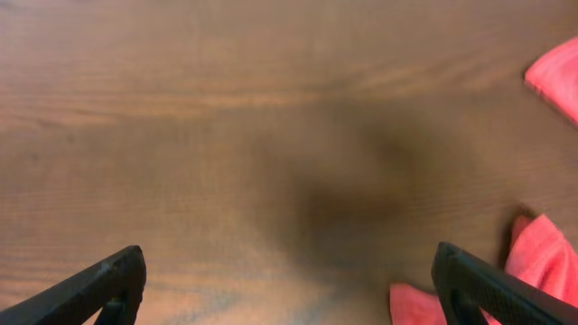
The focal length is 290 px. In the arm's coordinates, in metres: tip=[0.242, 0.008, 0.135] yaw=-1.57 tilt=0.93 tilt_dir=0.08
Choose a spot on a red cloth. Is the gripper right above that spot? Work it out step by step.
Red cloth: at (543, 258)
Going straight down, the gripper lands at: (306, 299)
Gap right in the image ≈ 0.176 m
Gap up in the image ≈ 0.027 m
Image right, in the arm's axes = (cos(yaw), sin(yaw)) = (cos(-1.57), sin(-1.57)) = (0.001, -1.000)
Image up, in the arm's axes = (-sin(yaw), cos(yaw)) = (1.000, 0.001)
Move = gap right · image right + gap up · image up = 0.176 · (0.001, -1.000) + 0.027 · (1.000, 0.001) = (0.027, -0.176) m
Target = tip + move = (0.242, 0.008) + (0.027, -0.176) = (0.269, -0.168) m
Distance to move = √(0.027² + (-0.176)²) = 0.178 m
Lined up (within 0.02 m)? 0.178 ≥ 0.02, so no
